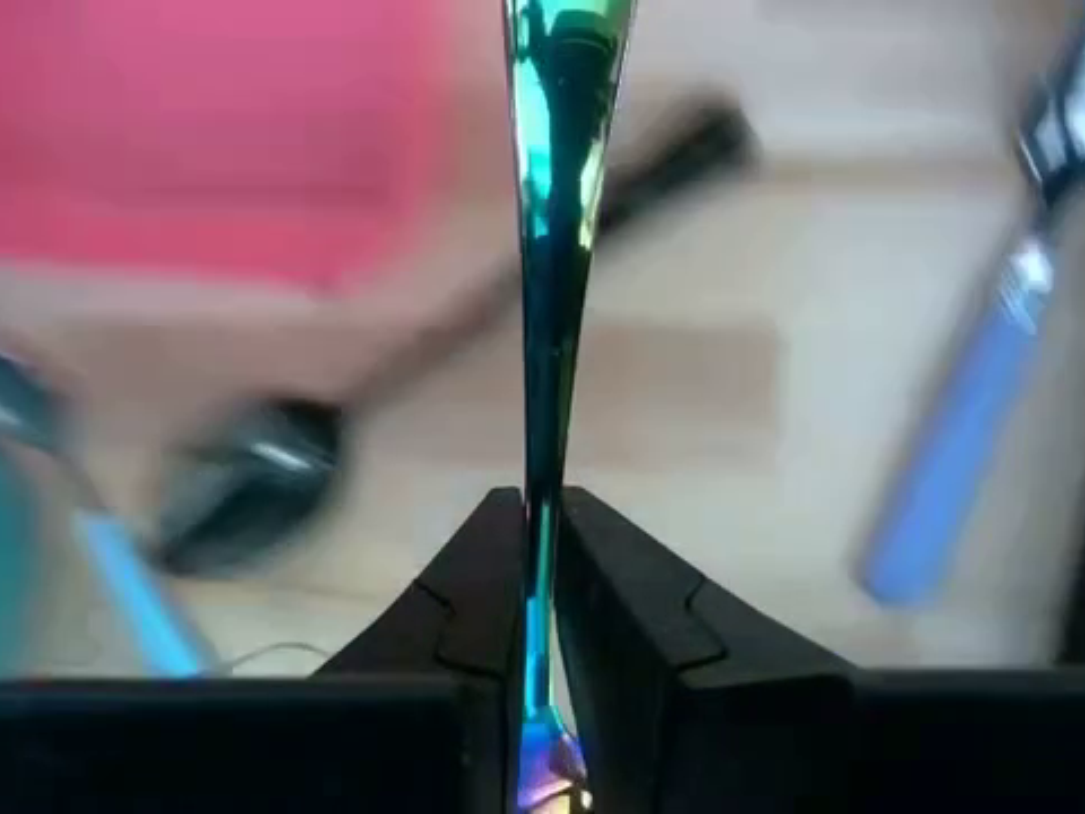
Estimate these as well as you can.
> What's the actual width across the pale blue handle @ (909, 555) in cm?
roughly 1.8 cm
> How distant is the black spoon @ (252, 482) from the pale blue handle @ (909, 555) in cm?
roughly 19.5 cm
